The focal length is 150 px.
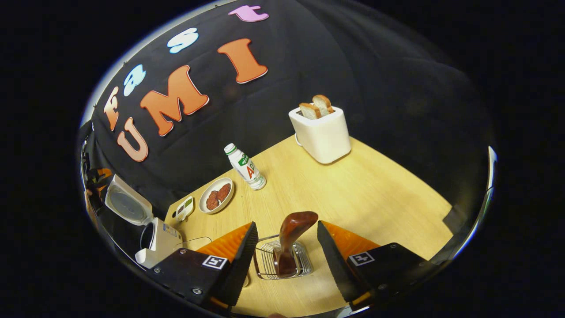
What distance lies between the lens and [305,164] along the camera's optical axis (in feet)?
1.575

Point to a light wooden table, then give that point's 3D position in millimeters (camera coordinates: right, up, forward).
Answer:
[375,198], at (200, -91, 254)

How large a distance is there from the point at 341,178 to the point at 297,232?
0.276 meters

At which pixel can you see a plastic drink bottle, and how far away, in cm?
(245, 166), 42.2 cm

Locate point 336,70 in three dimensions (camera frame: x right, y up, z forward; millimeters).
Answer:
(265, 523, 536)

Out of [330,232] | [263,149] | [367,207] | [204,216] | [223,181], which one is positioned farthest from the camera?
[263,149]

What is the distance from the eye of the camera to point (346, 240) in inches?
3.61

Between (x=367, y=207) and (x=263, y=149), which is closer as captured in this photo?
(x=367, y=207)

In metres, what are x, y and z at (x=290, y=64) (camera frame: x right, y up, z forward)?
(0.034, 0.554, 0.552)

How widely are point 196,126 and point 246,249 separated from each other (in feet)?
2.383

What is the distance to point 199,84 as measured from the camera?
496 mm

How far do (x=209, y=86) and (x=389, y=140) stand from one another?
952 mm

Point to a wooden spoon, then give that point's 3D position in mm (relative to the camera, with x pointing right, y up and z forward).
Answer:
(291,236), at (8, -83, 122)

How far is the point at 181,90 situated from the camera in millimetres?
476

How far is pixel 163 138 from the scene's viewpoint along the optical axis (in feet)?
1.901

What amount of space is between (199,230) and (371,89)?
1.023 meters

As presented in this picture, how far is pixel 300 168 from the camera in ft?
1.565

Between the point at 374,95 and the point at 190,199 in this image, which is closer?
the point at 374,95

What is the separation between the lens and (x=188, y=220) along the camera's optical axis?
0.506 meters

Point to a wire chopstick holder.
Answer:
(282, 263)

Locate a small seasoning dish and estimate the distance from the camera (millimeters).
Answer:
(183,208), 593 millimeters

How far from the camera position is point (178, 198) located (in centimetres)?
84.1

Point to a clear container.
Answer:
(194,242)
